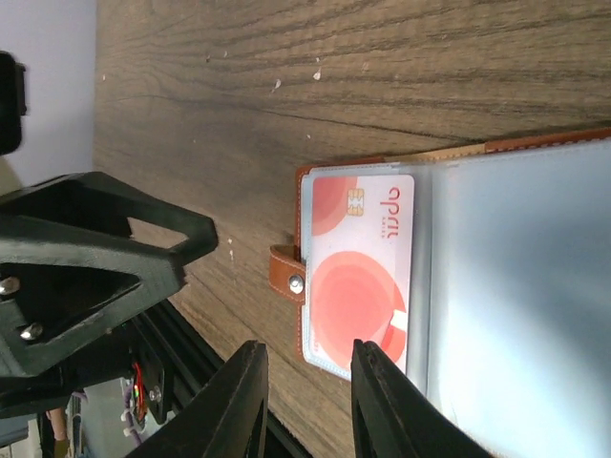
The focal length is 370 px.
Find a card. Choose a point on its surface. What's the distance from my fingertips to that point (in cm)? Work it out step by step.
Where the fingertips would meet: at (309, 363), depth ≈ 9.5 cm
Card: at (361, 221), depth ≈ 15.7 cm
Forward = object depth - fingertip depth = 15.7 - 9.5 = 6.2 cm
Right of the fingertips ≈ 2.3 cm
Down from the fingertips ≈ -3.7 cm
Straight-line distance = √(forward² + right² + down²) = √(6.2² + 2.3² + (-3.7)²) = 7.6 cm
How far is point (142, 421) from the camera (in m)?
0.402
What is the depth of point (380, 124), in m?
0.161
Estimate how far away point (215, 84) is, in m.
0.269
